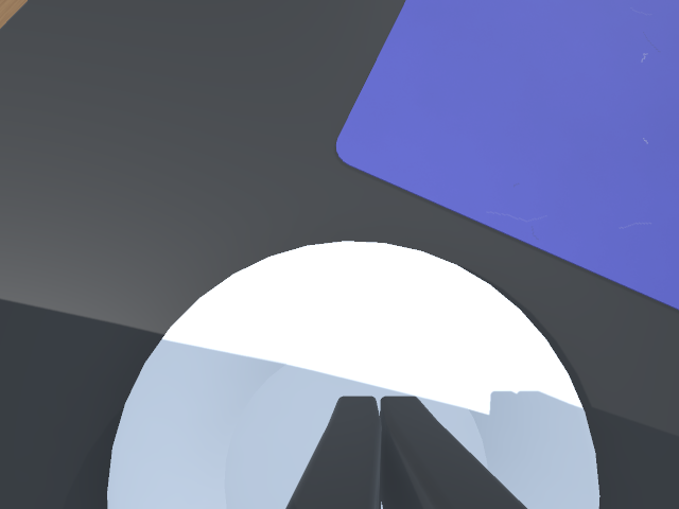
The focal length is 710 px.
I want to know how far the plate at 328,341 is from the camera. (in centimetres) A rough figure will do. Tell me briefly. Depth: 28 centimeters.
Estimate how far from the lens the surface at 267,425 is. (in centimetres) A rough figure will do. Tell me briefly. Roughly 26 centimeters.
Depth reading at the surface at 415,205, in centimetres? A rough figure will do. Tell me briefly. Roughly 30 centimeters from the viewpoint.
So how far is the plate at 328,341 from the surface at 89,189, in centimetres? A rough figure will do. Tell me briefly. Just about 12 centimeters.
